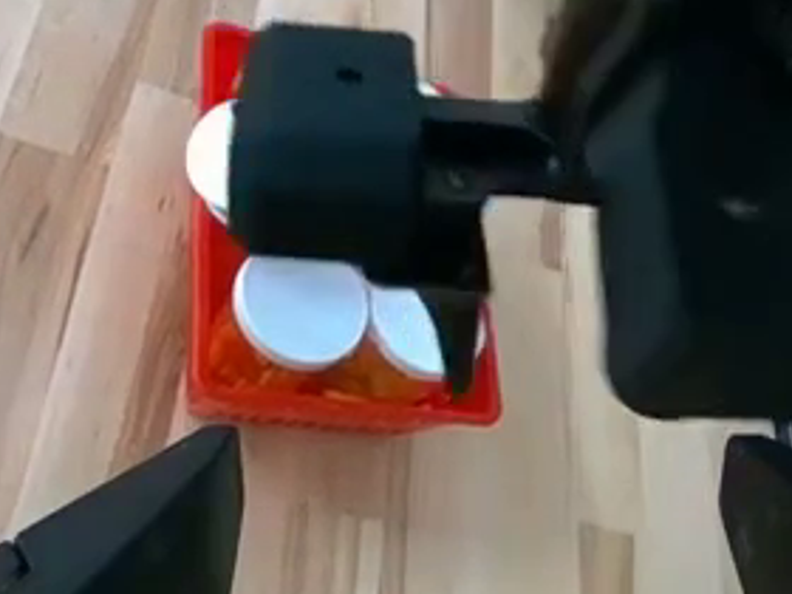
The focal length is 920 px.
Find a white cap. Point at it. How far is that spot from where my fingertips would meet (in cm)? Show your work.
Where the fingertips would meet: pixel (498, 482), depth ≈ 11.0 cm
White cap: pixel (298, 298), depth ≈ 29.9 cm
Ahead = object depth − fingertip depth = 29.9 − 11.0 = 18.9 cm
Right of the fingertips ≈ -4.7 cm
Down from the fingertips ≈ -2.7 cm
Distance = √(ahead² + right² + down²) = √(18.9² + (-4.7)² + (-2.7)²) = 19.7 cm
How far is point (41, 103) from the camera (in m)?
0.362
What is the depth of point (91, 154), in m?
0.365
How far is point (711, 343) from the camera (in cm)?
14.1
